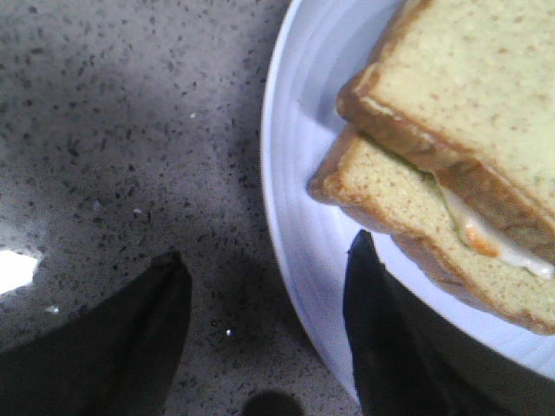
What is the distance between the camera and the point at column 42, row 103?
The point at column 42, row 103 sits about 13.4 centimeters away.
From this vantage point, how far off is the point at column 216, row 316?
About 15.1 centimeters.
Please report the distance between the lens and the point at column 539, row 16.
Roughly 14.9 centimeters.
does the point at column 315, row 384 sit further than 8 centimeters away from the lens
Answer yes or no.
yes
